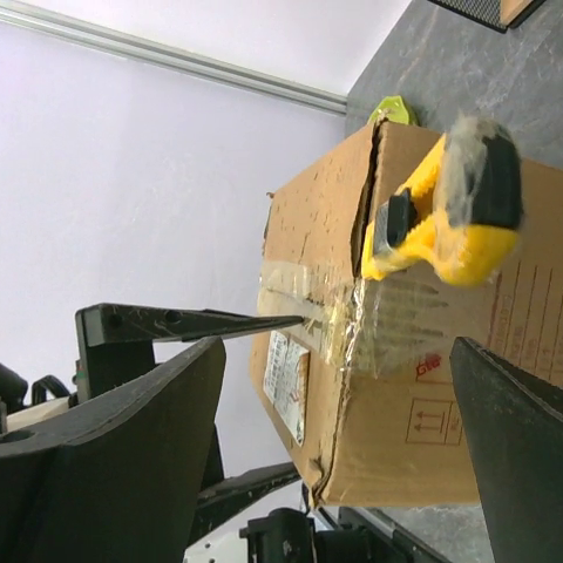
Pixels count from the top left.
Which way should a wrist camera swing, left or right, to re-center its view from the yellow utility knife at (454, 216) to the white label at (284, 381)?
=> left
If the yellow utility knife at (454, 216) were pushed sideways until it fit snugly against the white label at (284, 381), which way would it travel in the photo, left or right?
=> left
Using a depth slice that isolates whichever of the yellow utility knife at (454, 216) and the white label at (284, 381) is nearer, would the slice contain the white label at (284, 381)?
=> no
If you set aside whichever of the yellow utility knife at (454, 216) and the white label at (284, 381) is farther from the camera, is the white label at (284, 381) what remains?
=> no
